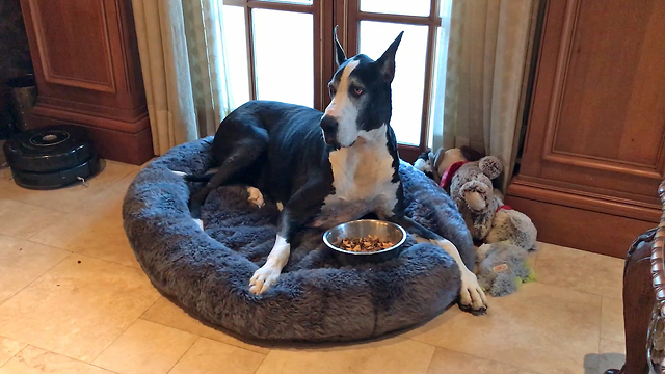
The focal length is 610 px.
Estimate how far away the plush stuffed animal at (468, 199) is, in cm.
234.8
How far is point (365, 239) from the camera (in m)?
2.086
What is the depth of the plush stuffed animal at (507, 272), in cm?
215.6
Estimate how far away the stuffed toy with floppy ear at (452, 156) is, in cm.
258.2
